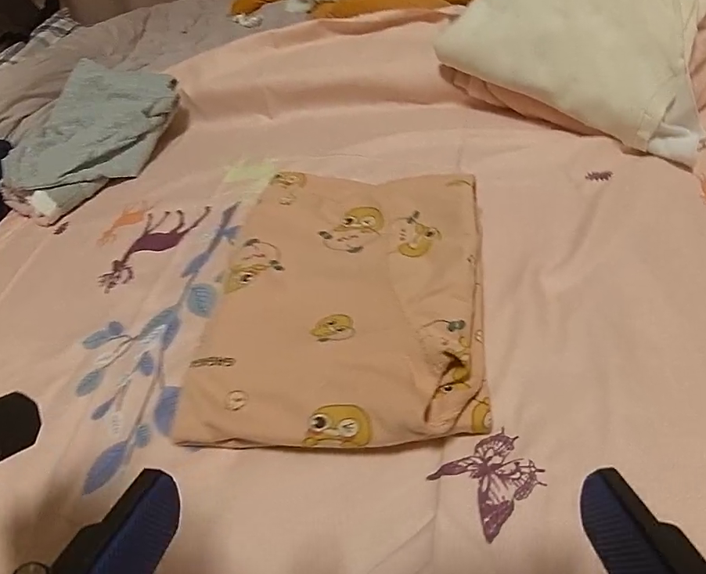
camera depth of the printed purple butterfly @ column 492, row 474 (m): 0.218
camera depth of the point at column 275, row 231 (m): 0.356
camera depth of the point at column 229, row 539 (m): 0.218
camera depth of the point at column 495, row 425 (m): 0.240
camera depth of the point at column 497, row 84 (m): 0.468
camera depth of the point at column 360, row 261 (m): 0.324
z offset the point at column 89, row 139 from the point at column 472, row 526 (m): 0.387
